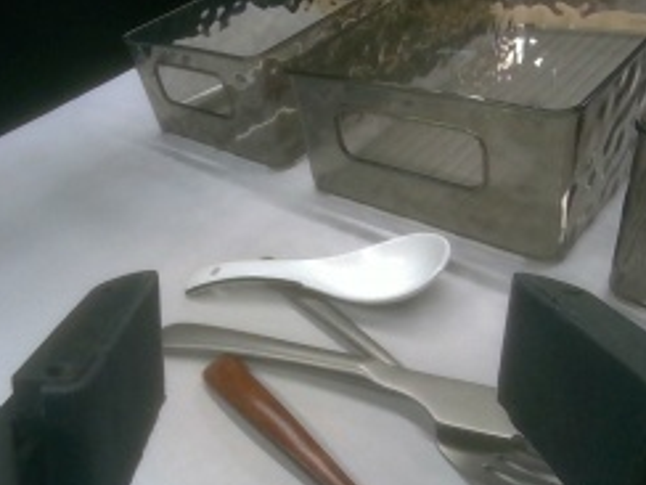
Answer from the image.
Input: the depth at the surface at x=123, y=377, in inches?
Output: Depth: 3.0 in.
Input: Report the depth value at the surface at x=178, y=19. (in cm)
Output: The depth is 45.2 cm.
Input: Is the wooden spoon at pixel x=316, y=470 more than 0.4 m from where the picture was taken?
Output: nope
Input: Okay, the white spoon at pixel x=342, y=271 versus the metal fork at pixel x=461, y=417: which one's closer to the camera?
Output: I'd say the metal fork.
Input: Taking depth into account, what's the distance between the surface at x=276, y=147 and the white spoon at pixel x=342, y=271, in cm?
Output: Around 12.5 cm.
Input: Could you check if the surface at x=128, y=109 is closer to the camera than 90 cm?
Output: yep
